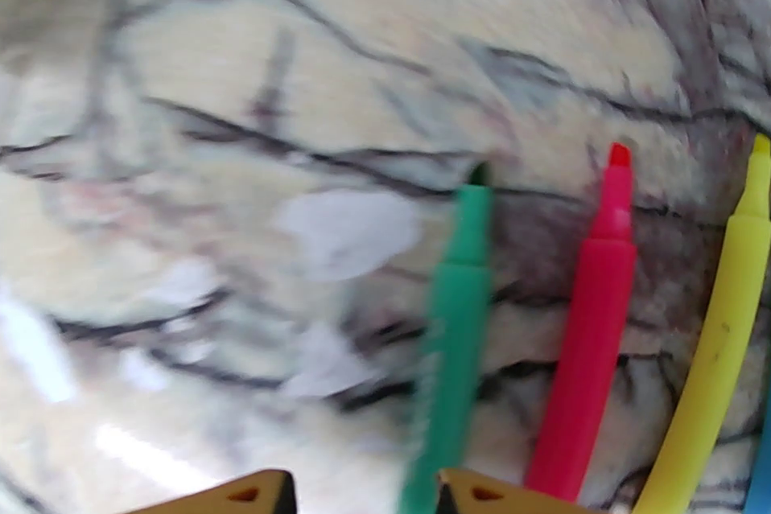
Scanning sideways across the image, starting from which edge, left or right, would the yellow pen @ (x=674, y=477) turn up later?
left
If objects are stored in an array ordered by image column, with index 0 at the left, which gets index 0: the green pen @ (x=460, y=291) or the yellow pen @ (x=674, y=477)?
the green pen
